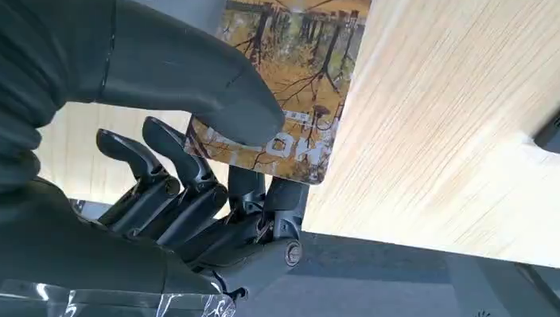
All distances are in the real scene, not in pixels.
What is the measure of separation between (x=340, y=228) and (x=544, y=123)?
0.178 metres

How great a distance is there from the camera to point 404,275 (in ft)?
5.973

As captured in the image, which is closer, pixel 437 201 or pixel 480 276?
pixel 437 201

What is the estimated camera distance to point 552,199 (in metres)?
0.327

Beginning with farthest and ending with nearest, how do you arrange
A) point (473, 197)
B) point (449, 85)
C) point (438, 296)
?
1. point (438, 296)
2. point (473, 197)
3. point (449, 85)

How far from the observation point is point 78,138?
0.205 meters

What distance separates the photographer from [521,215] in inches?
13.23

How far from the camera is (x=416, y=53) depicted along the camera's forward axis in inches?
8.22

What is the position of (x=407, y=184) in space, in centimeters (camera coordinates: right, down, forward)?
(10.5, 2.1, 28.3)

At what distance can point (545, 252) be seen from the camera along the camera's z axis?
1.269 ft

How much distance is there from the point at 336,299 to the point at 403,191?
67.70 inches

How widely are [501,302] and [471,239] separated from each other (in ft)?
3.352

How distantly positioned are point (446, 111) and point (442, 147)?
34mm

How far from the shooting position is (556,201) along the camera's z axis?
0.329m

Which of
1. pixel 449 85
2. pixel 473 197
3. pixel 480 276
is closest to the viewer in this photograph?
pixel 449 85

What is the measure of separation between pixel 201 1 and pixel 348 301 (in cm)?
195.4

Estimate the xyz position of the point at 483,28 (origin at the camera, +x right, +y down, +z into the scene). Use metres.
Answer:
(0.120, -0.077, 0.206)

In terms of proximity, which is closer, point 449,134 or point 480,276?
point 449,134

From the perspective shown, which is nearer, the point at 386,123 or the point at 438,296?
the point at 386,123

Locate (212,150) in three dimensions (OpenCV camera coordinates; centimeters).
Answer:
(-2.4, -0.3, 12.3)

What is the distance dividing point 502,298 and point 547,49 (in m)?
1.203

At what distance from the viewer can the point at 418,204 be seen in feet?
0.988

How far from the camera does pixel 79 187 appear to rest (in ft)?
0.741
